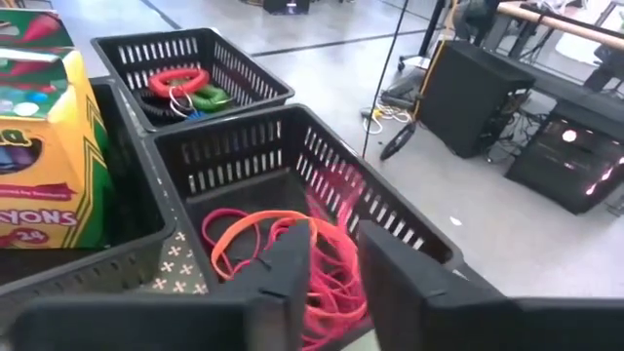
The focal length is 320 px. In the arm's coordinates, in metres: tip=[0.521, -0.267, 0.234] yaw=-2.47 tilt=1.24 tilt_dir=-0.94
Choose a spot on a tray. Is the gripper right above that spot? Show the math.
Tray: at (390, 209)
Where the gripper would land: (308, 335)
Offset right in the picture ≈ 0.042 m
Offset up in the picture ≈ 0.056 m
Picture right, in the arm's axes = (cos(yaw), sin(yaw)) = (cos(-2.47), sin(-2.47)) = (-0.783, -0.622)
Picture up, in the arm's axes = (-sin(yaw), cos(yaw)) = (0.622, -0.783)
Move = offset right * picture right + offset up * picture up = 0.042 * (-0.783, -0.622) + 0.056 * (0.622, -0.783) = (0.002, -0.070) m
New position = tip + move = (0.521, -0.267) + (0.002, -0.070) = (0.523, -0.337) m
Distance to move = sqrt(0.002^2 + (-0.070)^2) = 0.070 m
Lined up (within 0.02 m)? 0.070 >= 0.02, so no
